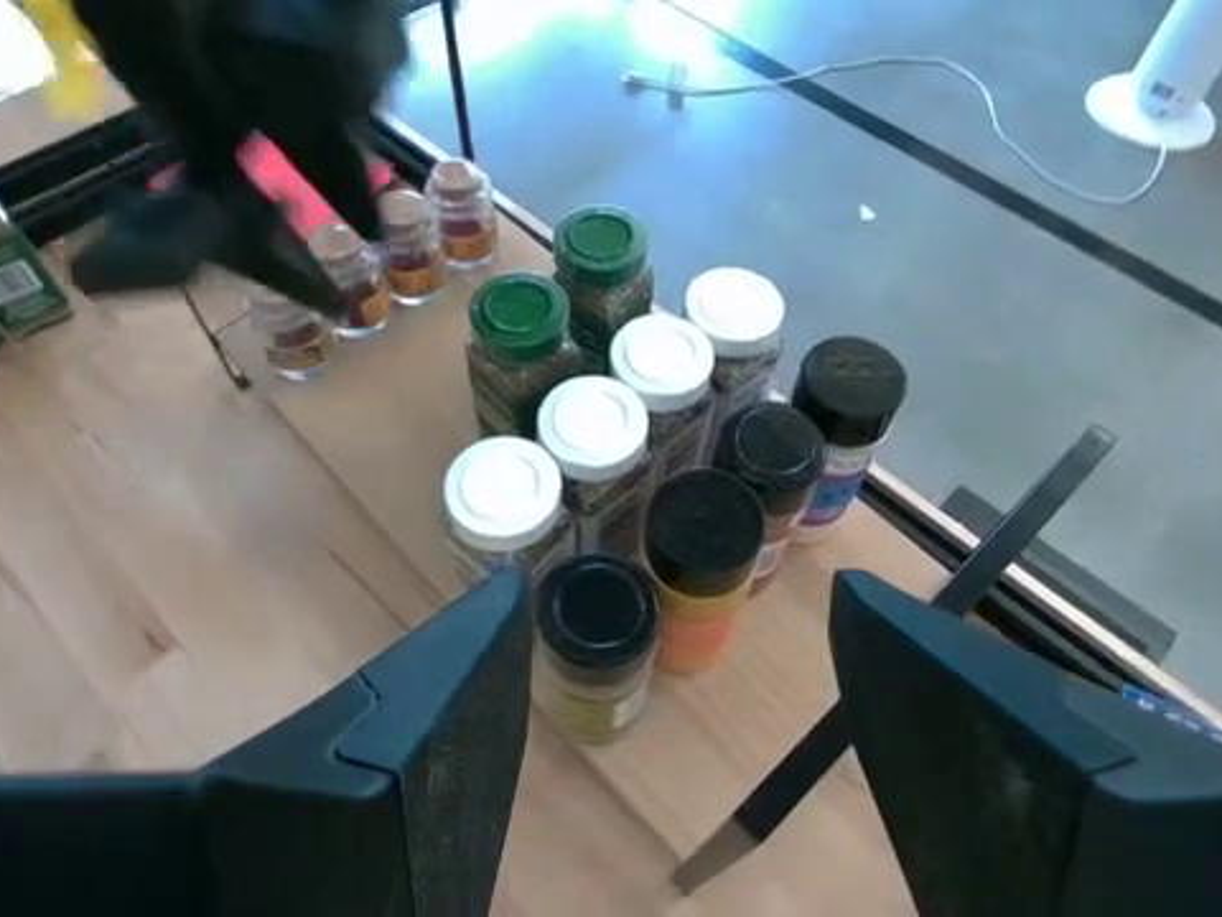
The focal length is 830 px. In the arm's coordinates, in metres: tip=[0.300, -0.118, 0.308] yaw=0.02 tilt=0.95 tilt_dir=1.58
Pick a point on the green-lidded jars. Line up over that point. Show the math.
Green-lidded jars: pixel (520, 322)
Where the gripper would land: (622, 896)
Gap right in the image ≈ -0.048 m
Gap up in the image ≈ 0.207 m
Image right, in the arm's axes = (cos(yaw), sin(yaw)) = (cos(0.02), sin(0.02)) = (1.000, 0.020)
Image up, in the arm's axes = (-sin(yaw), cos(yaw)) = (-0.020, 1.000)
Move = gap right × image right + gap up × image up = -0.048 × (1.000, 0.020) + 0.207 × (-0.020, 1.000) = (-0.052, 0.206) m
Goal = tip + move = (0.300, -0.118) + (-0.052, 0.206) = (0.248, 0.088) m
Length of the move = √((-0.052)² + 0.206²) = 0.212 m
Already lined up (within 0.02 m)? 0.212 ≥ 0.02, so no
